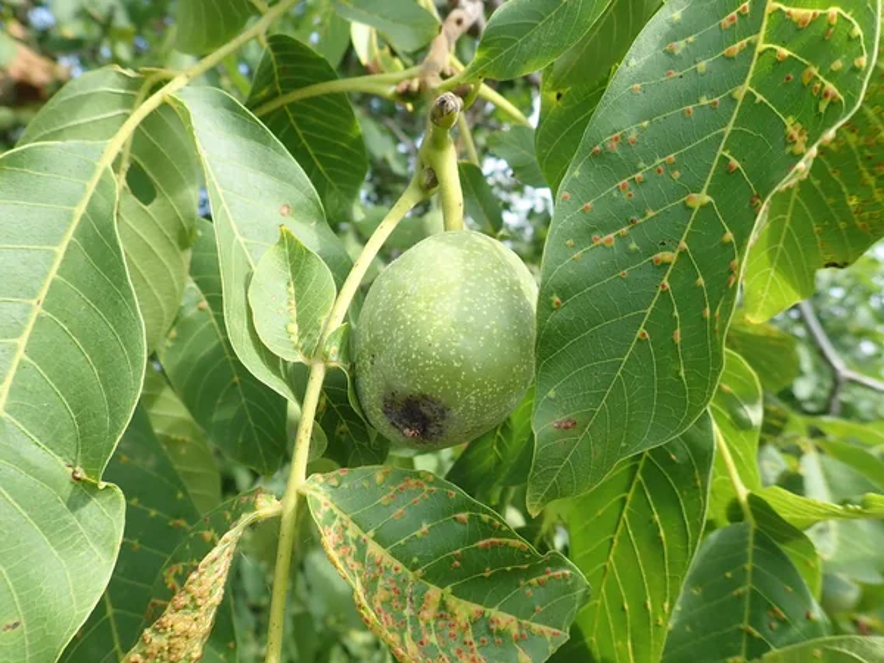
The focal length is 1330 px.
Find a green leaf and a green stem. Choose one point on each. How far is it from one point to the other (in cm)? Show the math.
Green leaf: pixel (254, 214), depth: about 30.8 cm
Green stem: pixel (342, 87), depth: about 36.9 cm
Gap across the image: about 4.4 cm
Depth gap = 36.9 - 30.8 = 6.1 cm
Total distance = sqrt(gap across the image^2 + depth gap^2) = sqrt(4.4^2 + 6.1^2) = 7.5 cm
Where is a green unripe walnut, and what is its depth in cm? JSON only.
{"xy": [447, 342], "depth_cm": 28.0}
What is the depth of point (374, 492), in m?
0.278
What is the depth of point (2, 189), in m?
0.292
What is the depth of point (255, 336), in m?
0.293
